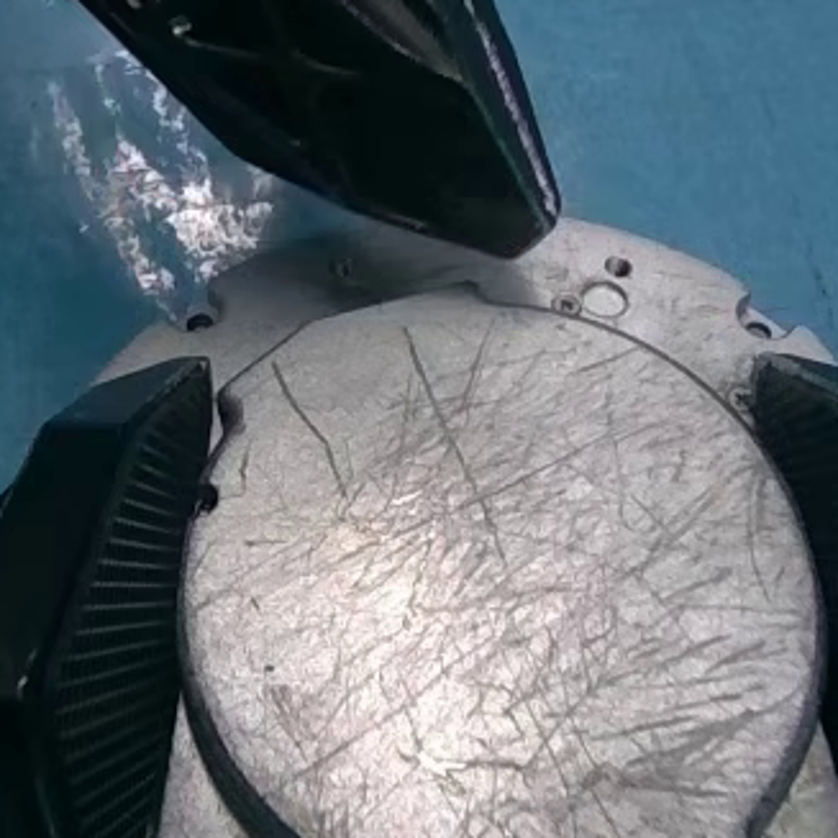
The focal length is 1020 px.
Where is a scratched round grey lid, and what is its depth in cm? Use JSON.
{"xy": [503, 613], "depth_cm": 8.2}
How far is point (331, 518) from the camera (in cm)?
8.8
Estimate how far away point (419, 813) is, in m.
0.073
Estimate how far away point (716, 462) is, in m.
0.089
